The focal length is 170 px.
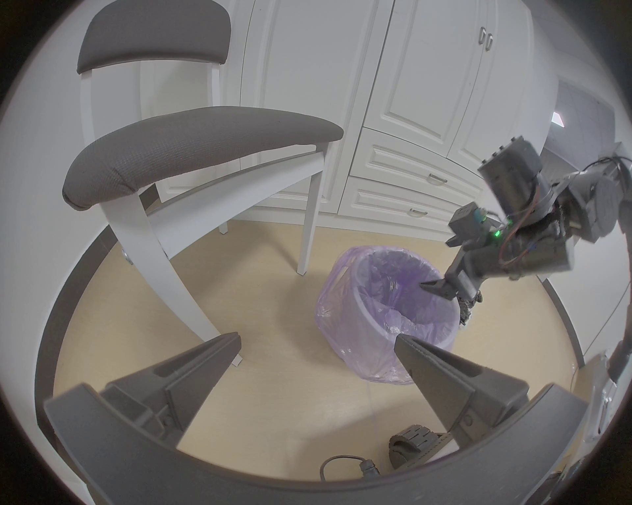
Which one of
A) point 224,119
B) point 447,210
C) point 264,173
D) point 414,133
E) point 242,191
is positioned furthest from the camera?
point 447,210

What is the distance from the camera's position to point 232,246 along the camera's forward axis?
602 mm

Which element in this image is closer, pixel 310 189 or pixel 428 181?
pixel 310 189

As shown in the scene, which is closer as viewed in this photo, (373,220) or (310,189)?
(310,189)

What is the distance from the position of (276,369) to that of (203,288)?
0.318 metres

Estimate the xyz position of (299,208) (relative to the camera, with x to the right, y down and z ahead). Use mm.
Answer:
(-69, -185, 696)

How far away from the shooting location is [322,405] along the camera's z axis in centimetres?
30.3

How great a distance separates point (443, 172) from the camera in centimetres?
58.3

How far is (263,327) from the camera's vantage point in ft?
1.368

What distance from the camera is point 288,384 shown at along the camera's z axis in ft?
1.079

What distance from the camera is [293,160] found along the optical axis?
229 millimetres

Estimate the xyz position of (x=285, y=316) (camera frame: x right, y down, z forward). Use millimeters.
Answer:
(-84, 176, 451)

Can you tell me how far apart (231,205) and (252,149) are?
0.061 metres

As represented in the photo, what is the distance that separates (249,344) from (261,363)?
56mm

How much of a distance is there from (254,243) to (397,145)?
25.51 inches

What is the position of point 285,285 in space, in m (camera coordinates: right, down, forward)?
(-0.093, 0.102, 0.525)

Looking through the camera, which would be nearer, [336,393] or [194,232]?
[194,232]

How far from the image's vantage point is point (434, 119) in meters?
0.441

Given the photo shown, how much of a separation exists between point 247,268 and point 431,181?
814mm

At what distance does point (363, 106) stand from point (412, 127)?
0.197 m

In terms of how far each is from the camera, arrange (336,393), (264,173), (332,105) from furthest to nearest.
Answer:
(332,105) > (336,393) > (264,173)

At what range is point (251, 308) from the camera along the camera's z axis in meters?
0.447

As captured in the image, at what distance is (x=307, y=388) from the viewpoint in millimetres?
327
